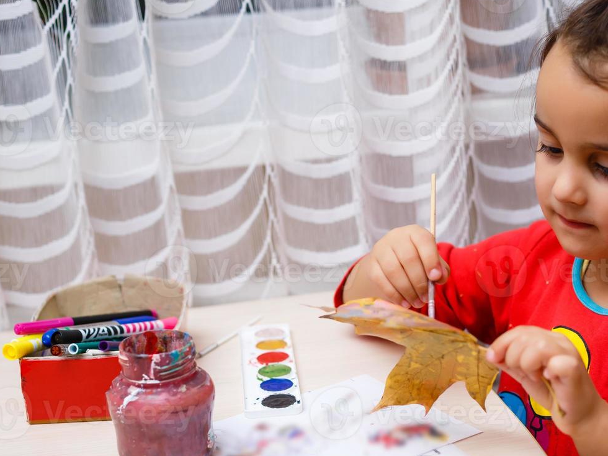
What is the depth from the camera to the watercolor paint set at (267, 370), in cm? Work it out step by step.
Edge pixels: (267, 324), (274, 415)
Real size parallel to the image plane ≈ 9.0 cm
Apparent size = √((274 − 267)² + (415 − 324)²) = 91 px
Focal length ≈ 790 px
Distance from the camera = focal length × real size ÷ apparent size = 790 × 9.0 ÷ 91 = 78.1 cm
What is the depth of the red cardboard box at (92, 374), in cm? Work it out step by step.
Edge pixels: (35, 317), (186, 317)
Real size parallel to the image plane ≈ 13.2 cm
Apparent size = 186 − 35 = 151 px
Distance from the camera = focal length × real size ÷ apparent size = 790 × 13.2 ÷ 151 = 69.1 cm
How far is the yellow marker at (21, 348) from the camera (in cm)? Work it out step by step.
Edge pixels: (2, 354), (42, 339)
Real size parallel to the image plane ≈ 3.7 cm
Apparent size = √((42 − 2)² + (354 − 339)²) = 43 px
Distance from the camera = focal length × real size ÷ apparent size = 790 × 3.7 ÷ 43 = 68.0 cm
